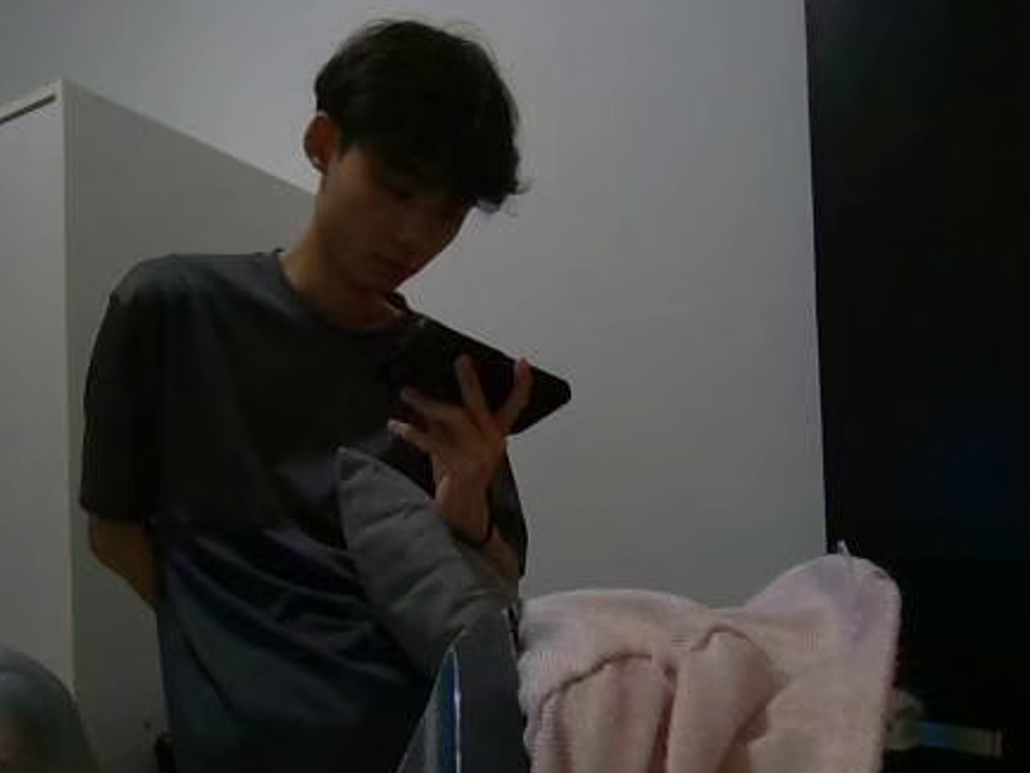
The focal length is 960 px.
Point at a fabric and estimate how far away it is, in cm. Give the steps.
Location: (429, 583)
Edges: (365, 586), (438, 517)
Apparent size = sqrt((438 - 365)**2 + (586 - 517)**2) = 100 px
Actual size ~ 9.3 cm
Distance = focal length * actual size / apparent size = 960 * 9.3 / 100 = 89.3 cm
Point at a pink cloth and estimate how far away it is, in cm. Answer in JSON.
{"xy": [705, 743], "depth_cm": 7.8}
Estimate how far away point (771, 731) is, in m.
0.08
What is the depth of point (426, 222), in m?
0.88
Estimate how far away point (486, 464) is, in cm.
83.6
